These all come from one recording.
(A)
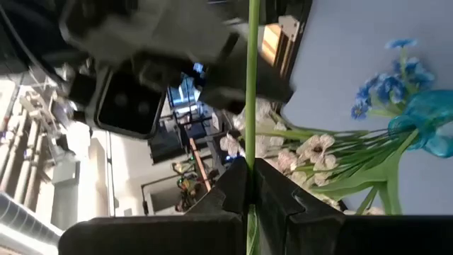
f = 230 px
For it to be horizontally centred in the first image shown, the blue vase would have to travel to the left.
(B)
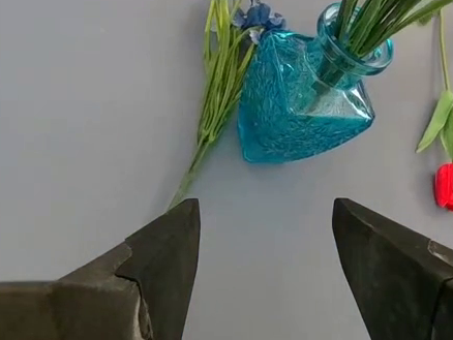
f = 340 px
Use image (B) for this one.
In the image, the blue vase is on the right.
